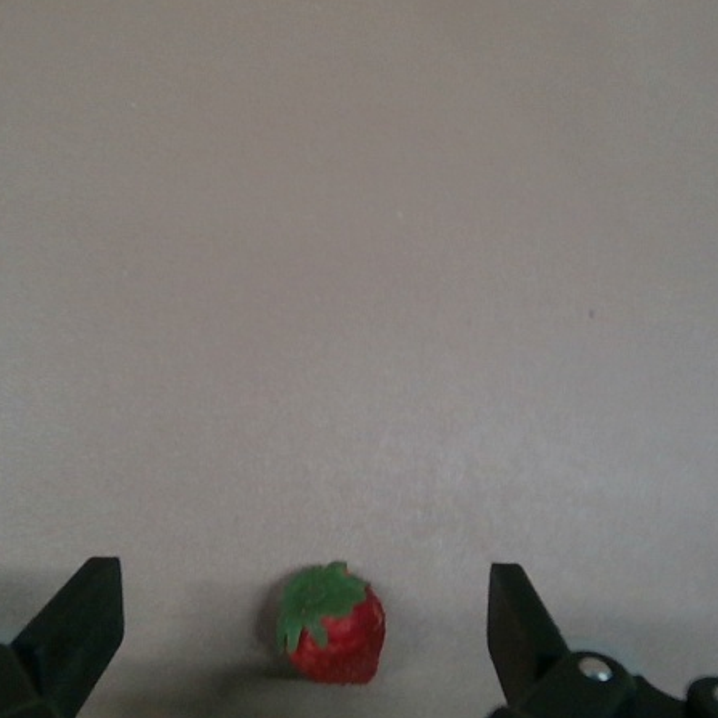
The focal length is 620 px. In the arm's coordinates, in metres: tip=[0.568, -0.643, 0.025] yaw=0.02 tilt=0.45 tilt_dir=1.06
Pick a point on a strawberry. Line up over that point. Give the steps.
Strawberry: pixel (331, 627)
Going straight down, the gripper lands at: (297, 594)
Error right in the picture ≈ 0.008 m
Error up in the picture ≈ -0.008 m
Picture right, in the arm's axes = (cos(yaw), sin(yaw)) = (cos(0.02), sin(0.02)) = (1.000, 0.020)
Picture up, in the arm's axes = (-sin(yaw), cos(yaw)) = (-0.020, 1.000)
Move = error right * picture right + error up * picture up = 0.008 * (1.000, 0.020) + (-0.008) * (-0.020, 1.000) = (0.008, -0.008) m
New position = tip + move = (0.568, -0.643) + (0.008, -0.008) = (0.576, -0.651) m
Distance to move = sqrt(0.008^2 + (-0.008)^2) = 0.011 m
Already lined up (within 0.02 m)? 0.011 < 0.02, so yes
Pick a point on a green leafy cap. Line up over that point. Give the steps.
Green leafy cap: pixel (320, 591)
Going straight down, the gripper lands at: (297, 594)
Error right in the picture ≈ 0.006 m
Error up in the picture ≈ 0.001 m
Picture right, in the arm's axes = (cos(yaw), sin(yaw)) = (cos(0.02), sin(0.02)) = (1.000, 0.020)
Picture up, in the arm's axes = (-sin(yaw), cos(yaw)) = (-0.020, 1.000)
Move = error right * picture right + error up * picture up = 0.006 * (1.000, 0.020) + 0.001 * (-0.020, 1.000) = (0.006, 0.001) m
New position = tip + move = (0.568, -0.643) + (0.006, 0.001) = (0.574, -0.642) m
Distance to move = sqrt(0.006^2 + 0.001^2) = 0.006 m
Already lined up (within 0.02 m)? 0.006 < 0.02, so yes
